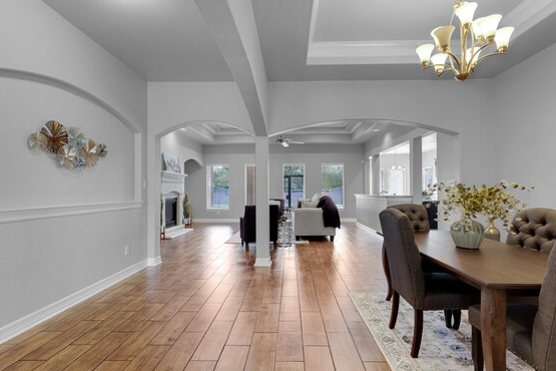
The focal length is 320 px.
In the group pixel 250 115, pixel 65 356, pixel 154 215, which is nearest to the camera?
pixel 65 356

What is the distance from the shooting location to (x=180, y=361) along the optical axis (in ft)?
7.15

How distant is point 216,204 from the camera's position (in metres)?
11.4

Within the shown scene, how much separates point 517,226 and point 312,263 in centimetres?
297

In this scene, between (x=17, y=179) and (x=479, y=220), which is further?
(x=479, y=220)

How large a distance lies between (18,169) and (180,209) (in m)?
6.72

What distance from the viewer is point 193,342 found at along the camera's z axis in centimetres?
245

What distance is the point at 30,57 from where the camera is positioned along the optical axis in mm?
2741

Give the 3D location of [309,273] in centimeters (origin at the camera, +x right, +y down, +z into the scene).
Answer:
(43, 119, 438)

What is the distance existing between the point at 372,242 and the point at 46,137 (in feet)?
19.3

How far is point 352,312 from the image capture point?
2980 millimetres

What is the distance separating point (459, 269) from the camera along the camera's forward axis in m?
1.70

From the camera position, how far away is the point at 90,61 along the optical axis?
3.55 meters

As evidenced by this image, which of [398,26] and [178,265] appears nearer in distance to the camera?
[398,26]

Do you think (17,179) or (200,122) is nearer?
(17,179)

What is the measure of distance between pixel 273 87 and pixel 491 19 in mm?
2968

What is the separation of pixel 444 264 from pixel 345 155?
955cm

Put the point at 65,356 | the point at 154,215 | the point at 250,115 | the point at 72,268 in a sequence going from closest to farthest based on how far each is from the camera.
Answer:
1. the point at 65,356
2. the point at 72,268
3. the point at 250,115
4. the point at 154,215

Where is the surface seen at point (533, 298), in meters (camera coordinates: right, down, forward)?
(1.67, 0.74, 2.06)

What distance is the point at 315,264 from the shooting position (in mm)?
4922

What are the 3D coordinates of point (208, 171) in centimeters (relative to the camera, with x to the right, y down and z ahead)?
(-240, -47, 1143)

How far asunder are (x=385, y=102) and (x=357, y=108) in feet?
1.38

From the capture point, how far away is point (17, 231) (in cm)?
268
